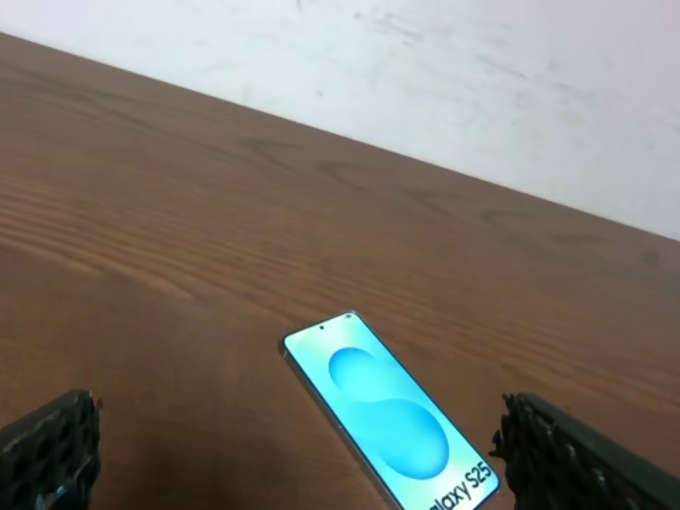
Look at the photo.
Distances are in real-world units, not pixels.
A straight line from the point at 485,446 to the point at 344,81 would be 44.0 cm long.
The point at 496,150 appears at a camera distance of 63.5 cm.
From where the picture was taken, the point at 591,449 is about 8.5 cm away.
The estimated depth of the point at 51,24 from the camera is 51.8 cm.
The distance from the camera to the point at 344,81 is 57.1 cm.
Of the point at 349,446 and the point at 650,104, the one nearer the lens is the point at 349,446.
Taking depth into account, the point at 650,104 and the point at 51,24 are 74.1 cm apart.
